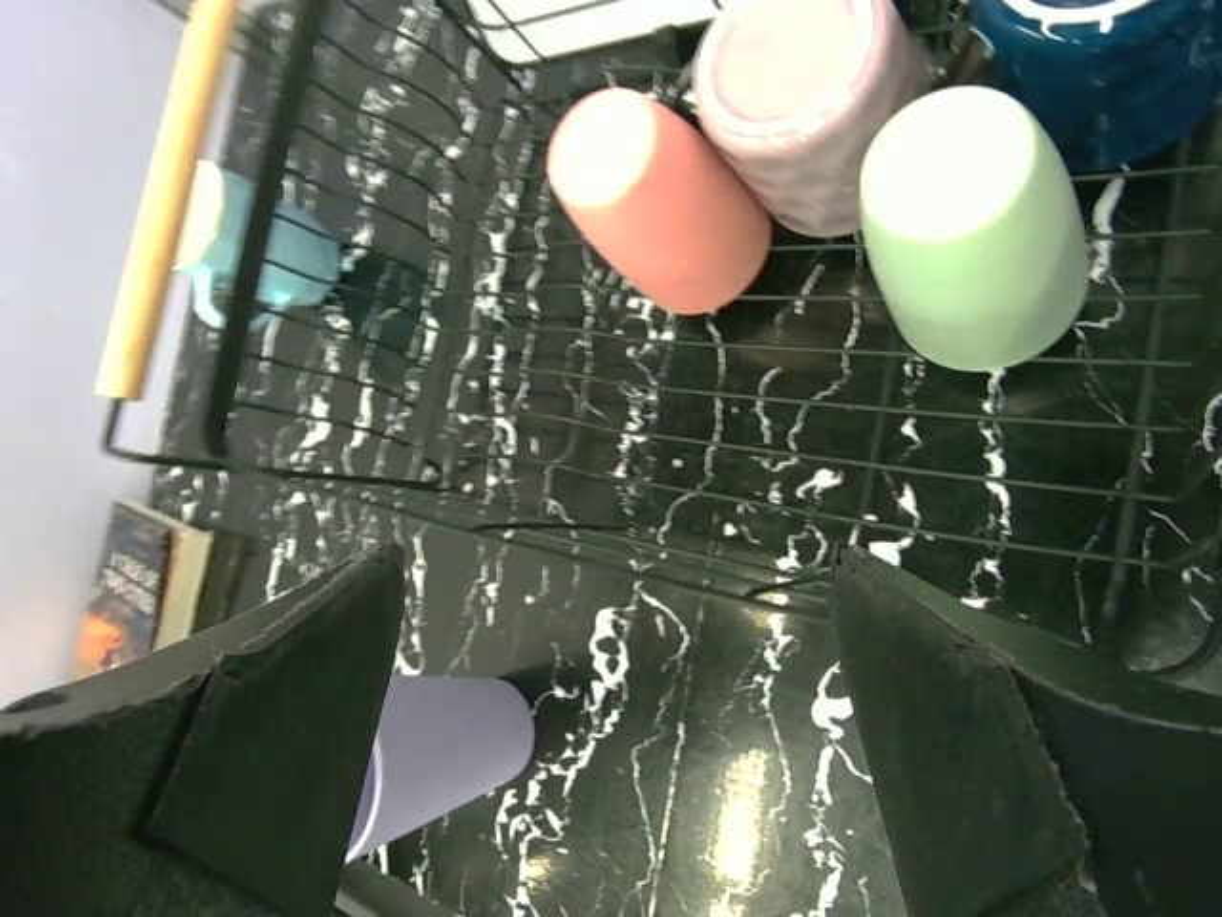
- With the gripper at the image centre, which of its sides is more likely to bump the mauve cup seen at (x=802, y=86), right or left?
- Right
- Say the pale green cup seen at (x=974, y=228) is blown rightward. Does it drift toward the middle or the edge of the image?
- The edge
- After a 90-degree counterclockwise rotation of the image, is the salmon pink cup seen at (x=659, y=201) positioned above or below the pale green cup seen at (x=974, y=228)?
- Below
- To crop the pale green cup seen at (x=974, y=228) out of the photo while keeping the mauve cup seen at (x=802, y=86), which edge should you trim from: bottom or top?
- Bottom
